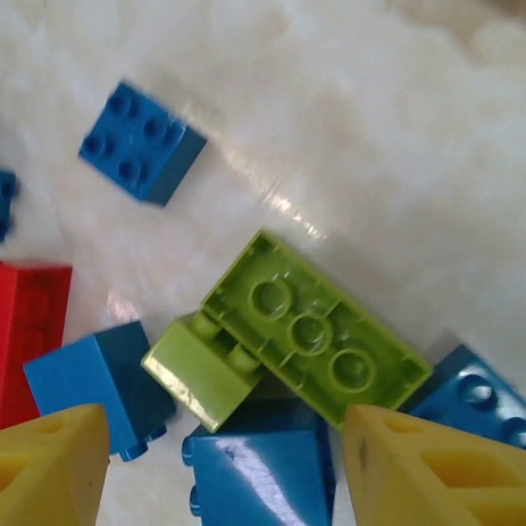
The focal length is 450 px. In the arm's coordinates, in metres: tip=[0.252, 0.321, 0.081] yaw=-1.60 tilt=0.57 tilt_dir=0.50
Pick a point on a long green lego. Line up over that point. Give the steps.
Long green lego: pixel (314, 339)
Spot straight below the gripper: (269, 379)
Offset right in the image ~ 0.013 m
Offset up in the image ~ 0.012 m
Image right, in the arm's axes = (cos(yaw), sin(yaw)) = (cos(-1.60), sin(-1.60)) = (-0.029, -1.000)
Image up, in the arm's axes = (-sin(yaw), cos(yaw)) = (1.000, -0.029)
Move = offset right * image right + offset up * image up = 0.013 * (-0.029, -1.000) + 0.012 * (1.000, -0.029) = (0.012, -0.013) m
New position = tip + move = (0.252, 0.321) + (0.012, -0.013) = (0.264, 0.308) m
Distance to move = sqrt(0.012**2 + (-0.013)**2) = 0.018 m
Lined up before the move (within 0.02 m)? 0.018 < 0.02, so yes
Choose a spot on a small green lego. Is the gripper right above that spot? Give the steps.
Small green lego: pixel (200, 373)
Spot straight below the gripper: (269, 379)
Offset right in the image ~ -0.020 m
Offset up in the image ~ 0.002 m
Image right, in the arm's axes = (cos(yaw), sin(yaw)) = (cos(-1.60), sin(-1.60)) = (-0.029, -1.000)
Image up, in the arm's axes = (-sin(yaw), cos(yaw)) = (1.000, -0.029)
Move = offset right * image right + offset up * image up = -0.020 * (-0.029, -1.000) + 0.002 * (1.000, -0.029) = (0.003, 0.020) m
New position = tip + move = (0.252, 0.321) + (0.003, 0.020) = (0.255, 0.341) m
Distance to move = sqrt(0.003**2 + 0.020**2) = 0.02022 m
Lined up (within 0.02 m)? 0.02022 >= 0.02, so no
